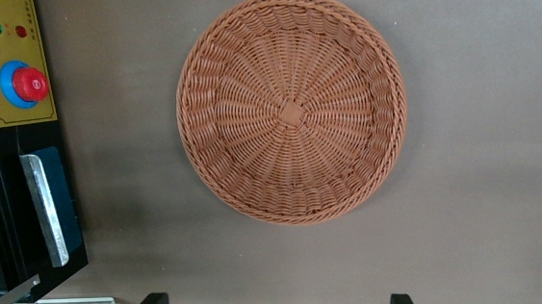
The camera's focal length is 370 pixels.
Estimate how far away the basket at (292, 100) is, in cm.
47.2
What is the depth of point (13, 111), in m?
0.458
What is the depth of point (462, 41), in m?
0.480
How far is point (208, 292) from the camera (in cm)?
62.6
